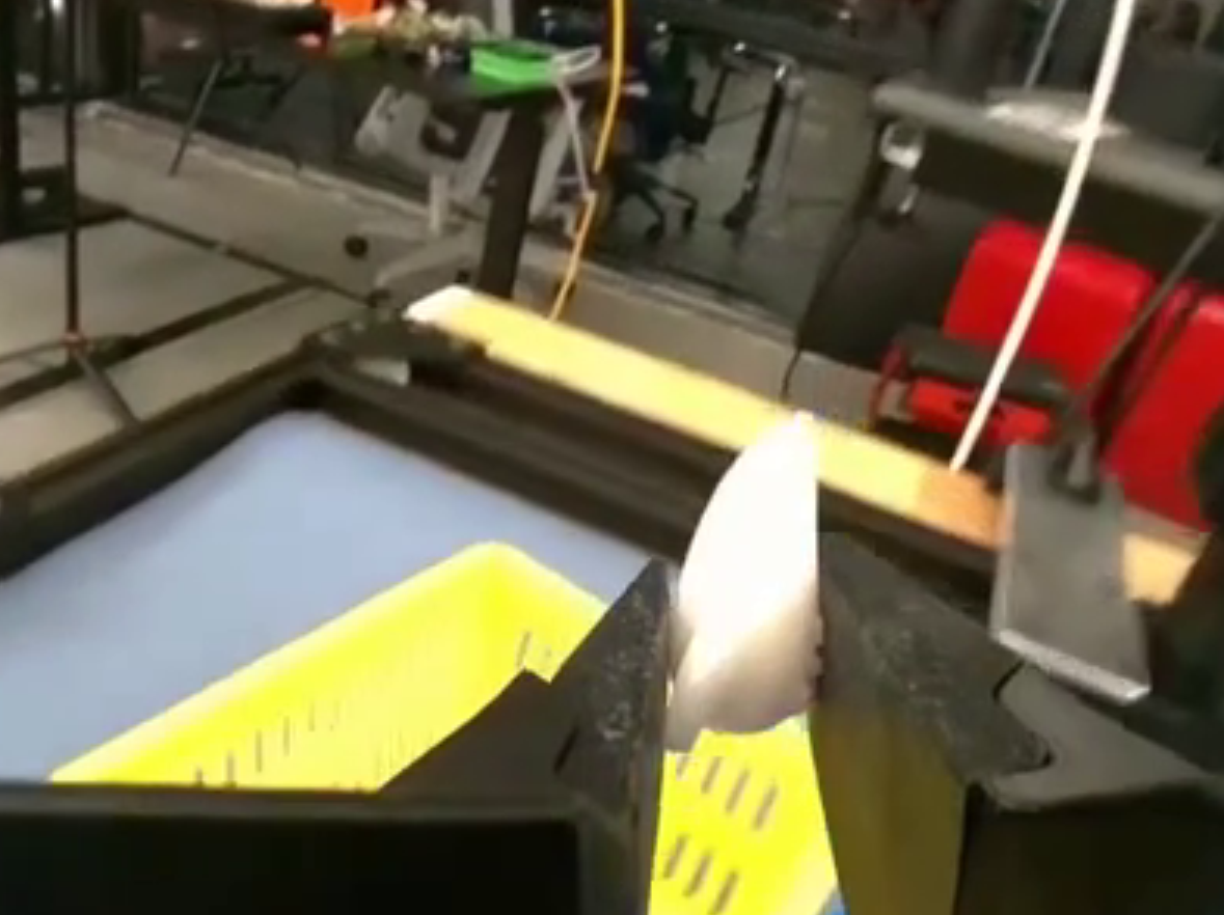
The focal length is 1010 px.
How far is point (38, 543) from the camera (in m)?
0.301
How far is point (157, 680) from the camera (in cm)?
27.2
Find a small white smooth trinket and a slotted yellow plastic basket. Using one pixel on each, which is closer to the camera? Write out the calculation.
Small white smooth trinket: at (742, 599), depth ≈ 9.3 cm
Slotted yellow plastic basket: at (422, 714), depth ≈ 25.1 cm
Depths: 9.3 < 25.1
Answer: small white smooth trinket
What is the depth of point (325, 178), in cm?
342.1
